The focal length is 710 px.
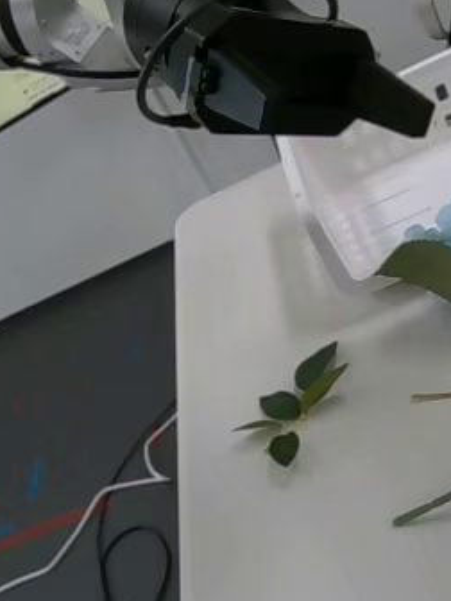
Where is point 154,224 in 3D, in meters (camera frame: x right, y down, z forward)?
(-0.264, -0.288, 2.714)

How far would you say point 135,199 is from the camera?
2647 millimetres

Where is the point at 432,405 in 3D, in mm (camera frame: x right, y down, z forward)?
(174, 88, 578)

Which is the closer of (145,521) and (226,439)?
(226,439)

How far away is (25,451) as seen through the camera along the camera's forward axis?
7.160 feet

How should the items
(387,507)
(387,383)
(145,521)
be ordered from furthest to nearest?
(145,521), (387,383), (387,507)

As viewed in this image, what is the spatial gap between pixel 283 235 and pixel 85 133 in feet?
5.694

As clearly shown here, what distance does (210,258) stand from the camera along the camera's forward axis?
3.133 ft

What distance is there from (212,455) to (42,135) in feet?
6.712

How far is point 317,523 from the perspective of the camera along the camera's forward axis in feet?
1.785

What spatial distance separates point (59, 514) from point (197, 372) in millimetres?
1289

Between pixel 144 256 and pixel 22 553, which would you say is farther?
pixel 144 256

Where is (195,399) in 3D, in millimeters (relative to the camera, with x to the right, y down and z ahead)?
(-30, 103, 735)

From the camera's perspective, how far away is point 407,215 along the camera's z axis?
79.3 centimetres

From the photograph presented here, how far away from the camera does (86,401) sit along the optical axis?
2.243 metres

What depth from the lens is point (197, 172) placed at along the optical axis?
2.602 meters

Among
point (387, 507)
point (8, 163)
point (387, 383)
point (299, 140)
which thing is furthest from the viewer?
point (8, 163)

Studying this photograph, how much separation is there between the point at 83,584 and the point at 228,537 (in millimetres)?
1224

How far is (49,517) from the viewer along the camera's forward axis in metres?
1.899

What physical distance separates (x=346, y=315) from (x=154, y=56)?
1.352 ft

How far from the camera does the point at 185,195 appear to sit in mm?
2651

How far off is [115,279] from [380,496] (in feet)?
7.614

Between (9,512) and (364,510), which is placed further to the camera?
(9,512)
